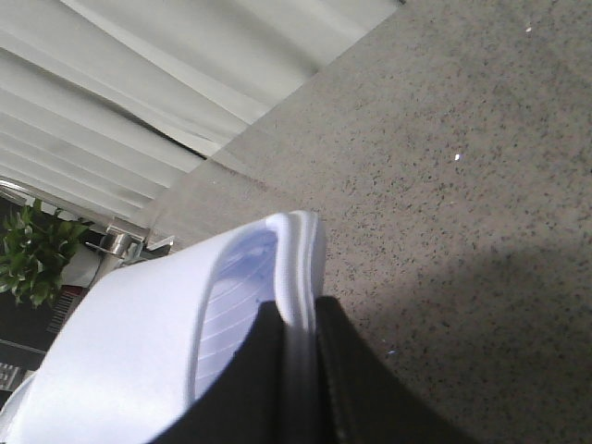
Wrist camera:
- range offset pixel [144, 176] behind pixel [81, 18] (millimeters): 554
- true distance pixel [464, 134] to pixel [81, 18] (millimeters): 628
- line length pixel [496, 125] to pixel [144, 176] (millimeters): 1097
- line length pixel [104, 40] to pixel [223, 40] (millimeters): 215
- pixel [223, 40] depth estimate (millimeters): 647
